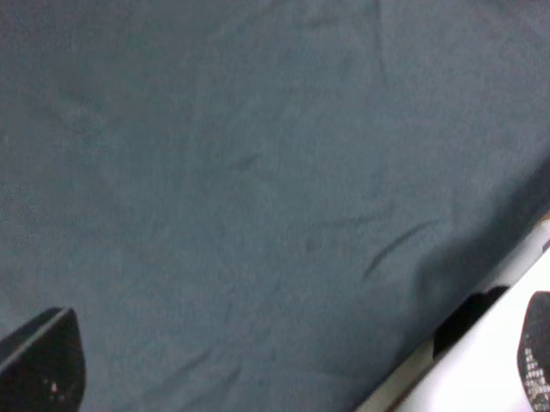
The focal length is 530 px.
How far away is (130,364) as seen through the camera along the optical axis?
1.051 feet

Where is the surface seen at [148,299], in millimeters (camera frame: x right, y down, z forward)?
(-80, 59, 337)

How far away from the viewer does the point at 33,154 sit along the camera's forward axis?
1.203 ft

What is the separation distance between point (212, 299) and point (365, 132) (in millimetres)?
156

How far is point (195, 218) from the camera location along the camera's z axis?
0.36 m

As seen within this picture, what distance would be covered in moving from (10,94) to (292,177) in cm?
20.5

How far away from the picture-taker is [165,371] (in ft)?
1.04

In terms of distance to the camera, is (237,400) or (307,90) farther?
(307,90)

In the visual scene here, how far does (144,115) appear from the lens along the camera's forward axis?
1.262 ft

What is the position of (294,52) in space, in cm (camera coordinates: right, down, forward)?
(1.5, -11.4, 39.6)

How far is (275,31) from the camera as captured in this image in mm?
401

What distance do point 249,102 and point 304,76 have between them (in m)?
0.04

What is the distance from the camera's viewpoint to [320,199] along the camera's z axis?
1.174 feet

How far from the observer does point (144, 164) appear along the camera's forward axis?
0.37 metres

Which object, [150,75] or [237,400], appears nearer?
[237,400]

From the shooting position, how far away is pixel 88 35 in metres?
0.39

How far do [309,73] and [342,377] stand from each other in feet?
0.70

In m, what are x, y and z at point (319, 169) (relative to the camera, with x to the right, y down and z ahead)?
(0.030, -0.025, 0.366)

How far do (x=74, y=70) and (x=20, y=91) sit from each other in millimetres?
39

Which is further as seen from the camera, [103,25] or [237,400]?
[103,25]

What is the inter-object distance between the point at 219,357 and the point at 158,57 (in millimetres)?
223
